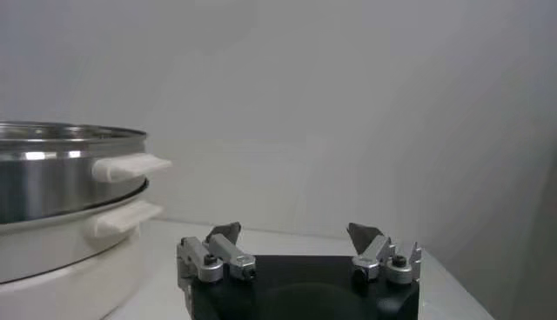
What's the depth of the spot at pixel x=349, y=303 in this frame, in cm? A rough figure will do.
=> 13 cm
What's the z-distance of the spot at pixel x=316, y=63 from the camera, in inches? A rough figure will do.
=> 23 in
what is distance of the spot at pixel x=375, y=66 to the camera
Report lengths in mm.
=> 574 mm
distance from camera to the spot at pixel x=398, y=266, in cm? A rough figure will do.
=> 15 cm
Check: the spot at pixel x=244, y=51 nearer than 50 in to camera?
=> yes
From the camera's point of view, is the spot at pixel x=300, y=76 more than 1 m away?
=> no
